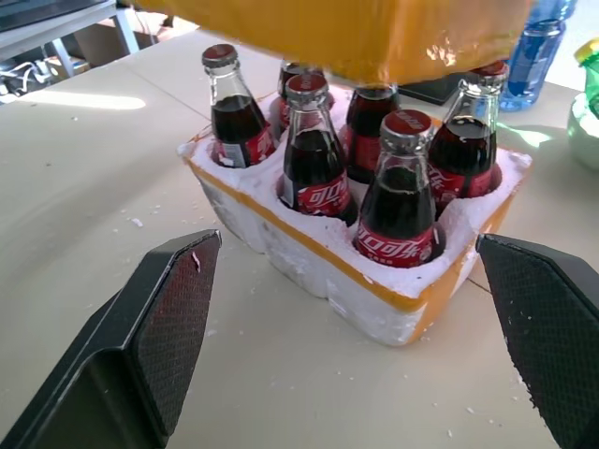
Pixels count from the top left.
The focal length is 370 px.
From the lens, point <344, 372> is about 29.3 cm away.
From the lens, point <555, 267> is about 7.3 cm away.
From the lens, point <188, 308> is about 7.7 cm away.
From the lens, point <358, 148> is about 30.2 cm away.
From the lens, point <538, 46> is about 47.4 cm away.
